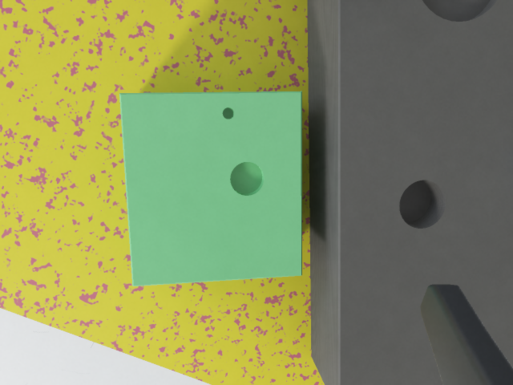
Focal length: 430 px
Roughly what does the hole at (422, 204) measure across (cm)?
2 cm

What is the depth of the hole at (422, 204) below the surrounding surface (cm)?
1 cm

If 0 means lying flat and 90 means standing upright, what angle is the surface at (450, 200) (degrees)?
2°

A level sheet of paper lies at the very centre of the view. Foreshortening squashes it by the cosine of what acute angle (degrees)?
12°

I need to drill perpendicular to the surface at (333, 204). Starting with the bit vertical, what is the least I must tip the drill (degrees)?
90°

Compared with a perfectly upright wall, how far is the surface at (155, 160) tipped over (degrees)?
90°

